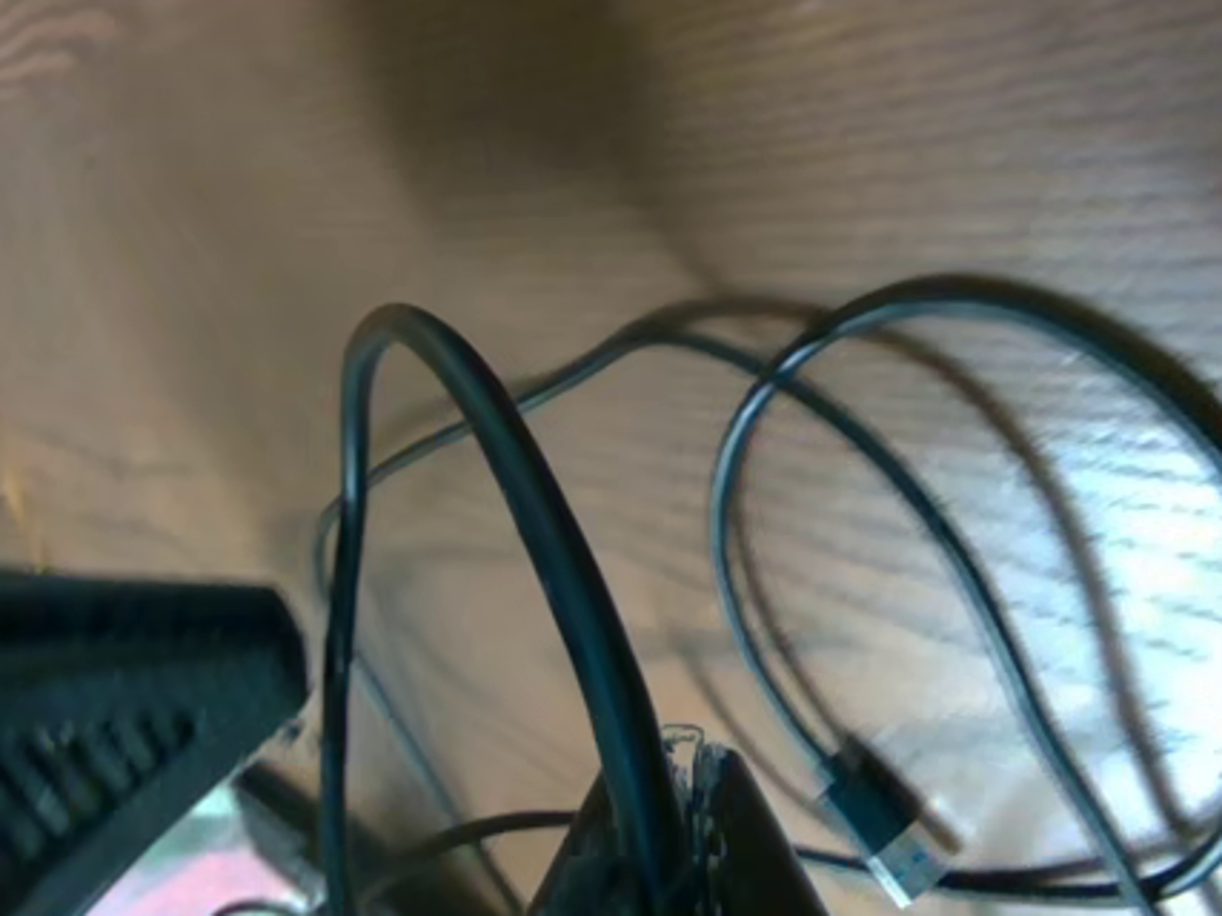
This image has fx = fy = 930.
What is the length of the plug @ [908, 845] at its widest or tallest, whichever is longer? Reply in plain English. It comes to about 36 mm.
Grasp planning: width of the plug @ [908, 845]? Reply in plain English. About 17 mm, judging by the image.
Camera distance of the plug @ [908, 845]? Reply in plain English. The plug @ [908, 845] sits about 212 mm away.
